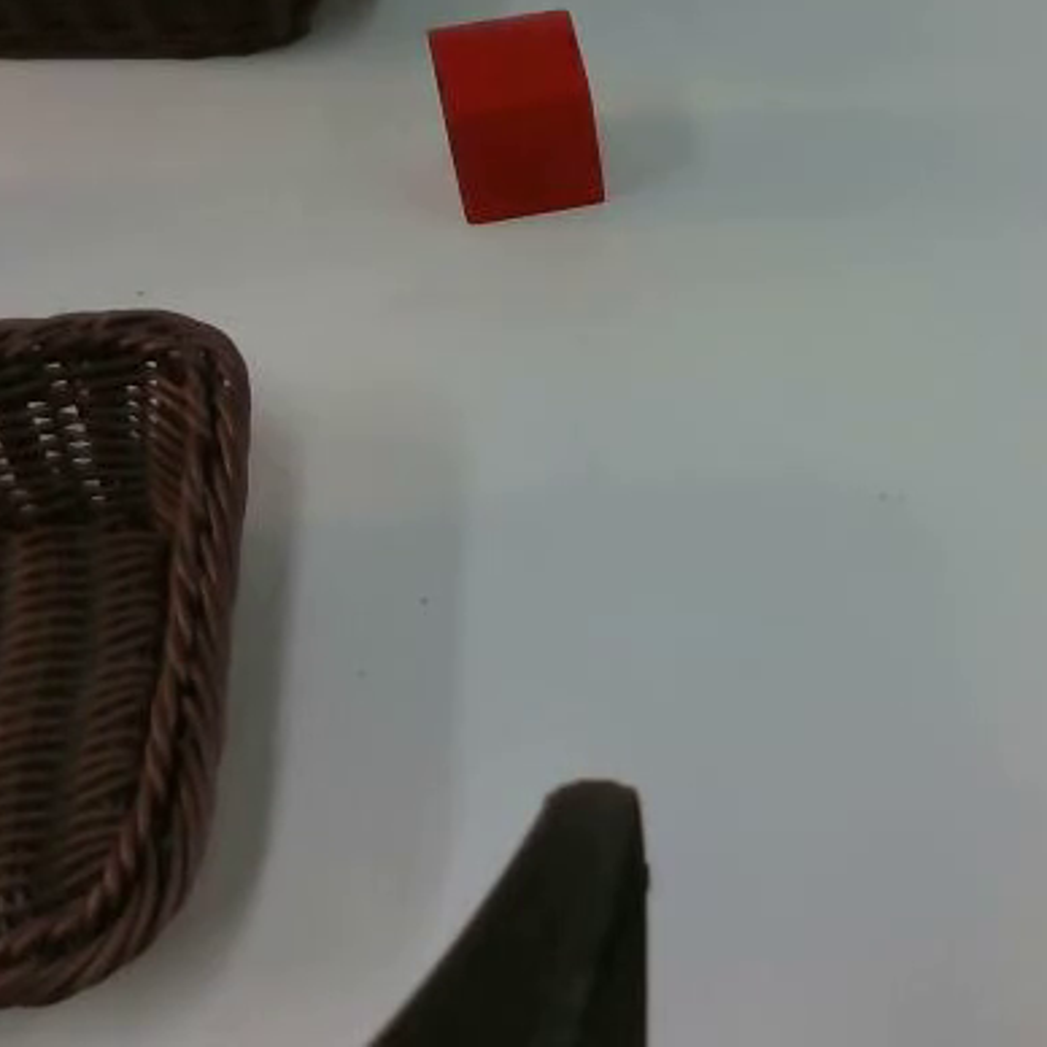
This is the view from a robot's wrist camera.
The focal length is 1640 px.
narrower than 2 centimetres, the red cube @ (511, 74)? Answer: No
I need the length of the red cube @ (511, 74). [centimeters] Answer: 6
